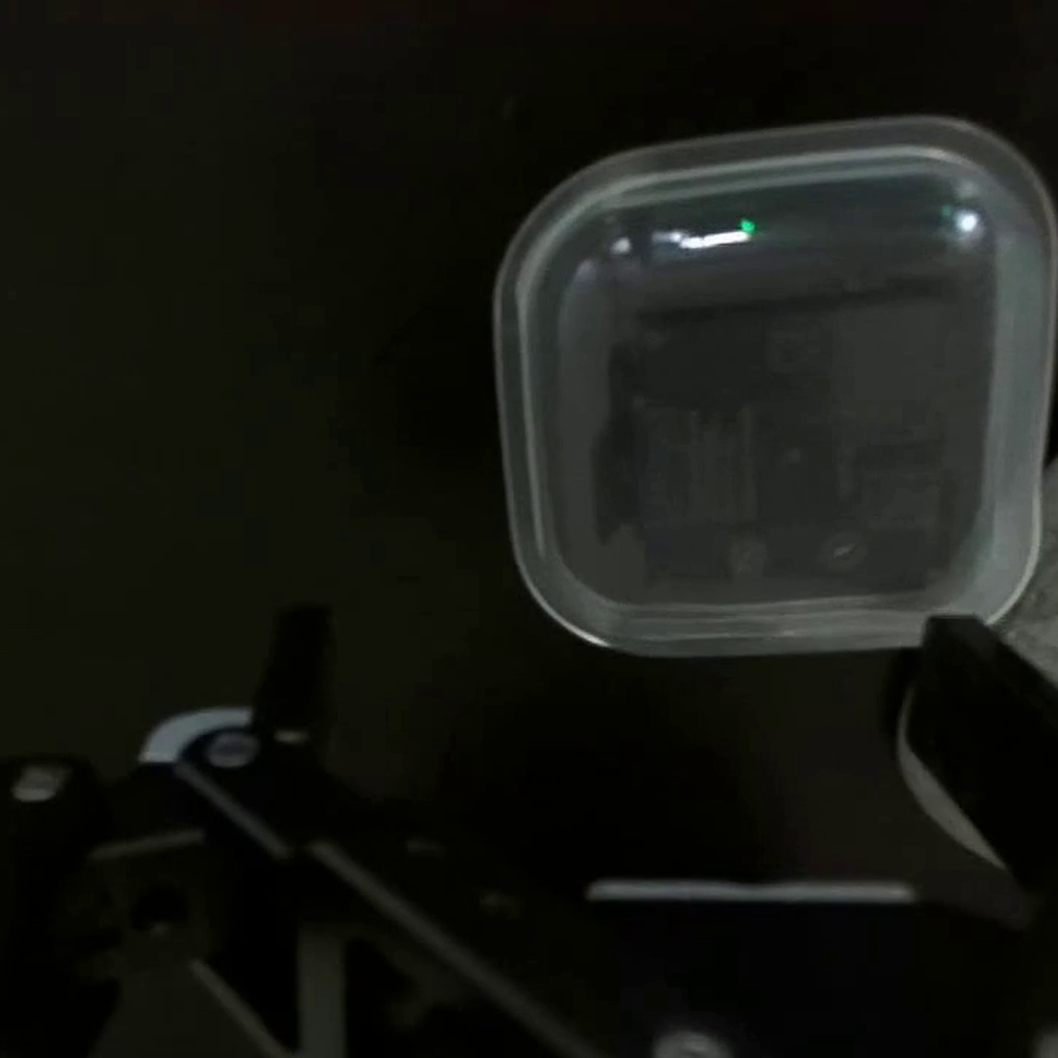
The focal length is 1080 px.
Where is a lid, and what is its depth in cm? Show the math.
Location: (778, 296)
Endpoints: (501, 401), (1048, 375)
Size in pixels = sqrt((1048 - 501)^2 + (401 - 375)^2) = 548 px
True size: about 9.3 cm
Depth = focal length * true size / size in pixels = 1080 * 9.3 / 548 = 18.3 cm
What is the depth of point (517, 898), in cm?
8.7
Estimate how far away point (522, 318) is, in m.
0.194
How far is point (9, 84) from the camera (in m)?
0.194
